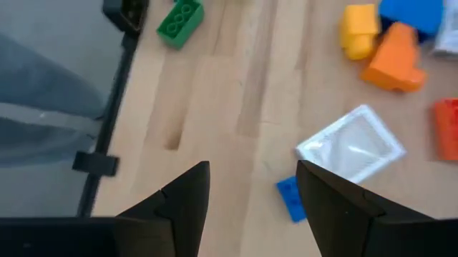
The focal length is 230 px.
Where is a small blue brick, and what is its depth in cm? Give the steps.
Position in the image: (290, 198)
Edge pixels: (285, 179), (303, 220)
Apparent size = sqrt((303 - 285)^2 + (220 - 179)^2) = 45 px
True size ≈ 4.6 cm
Distance = focal length * true size / apparent size = 230 * 4.6 / 45 = 23.5 cm
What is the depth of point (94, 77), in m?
1.267
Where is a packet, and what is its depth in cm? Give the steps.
Position in the image: (351, 149)
Edge pixels: (332, 123), (367, 178)
Apparent size = sqrt((367 - 332)^2 + (178 - 123)^2) = 65 px
True size ≈ 6.7 cm
Distance = focal length * true size / apparent size = 230 * 6.7 / 65 = 23.7 cm
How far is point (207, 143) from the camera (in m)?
0.283
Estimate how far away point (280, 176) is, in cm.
26.6
